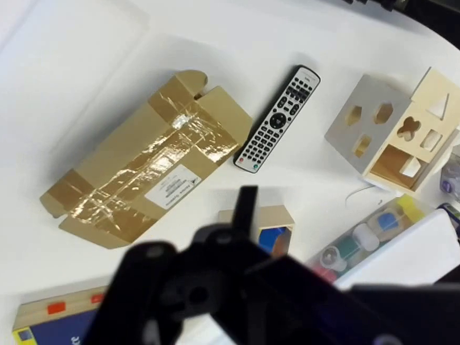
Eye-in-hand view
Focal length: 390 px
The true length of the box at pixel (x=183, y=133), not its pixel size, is 30.7 centimeters.
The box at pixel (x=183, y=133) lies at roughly 56.4 centimeters from the camera.
